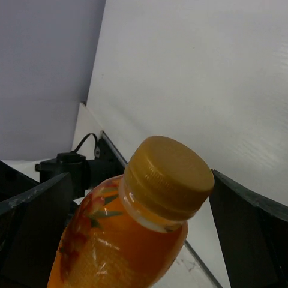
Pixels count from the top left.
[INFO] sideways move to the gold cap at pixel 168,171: right: 0.014 meters
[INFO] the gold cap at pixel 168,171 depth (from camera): 0.101 meters
